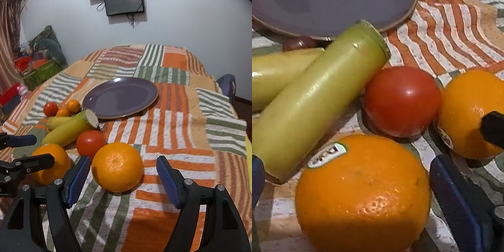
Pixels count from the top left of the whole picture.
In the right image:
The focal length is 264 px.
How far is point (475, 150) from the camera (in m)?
0.154
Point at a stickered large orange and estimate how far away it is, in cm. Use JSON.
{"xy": [363, 199], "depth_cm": 10.0}
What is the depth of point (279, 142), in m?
0.134
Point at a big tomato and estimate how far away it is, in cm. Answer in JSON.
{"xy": [402, 100], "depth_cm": 15.7}
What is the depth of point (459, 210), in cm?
7.9
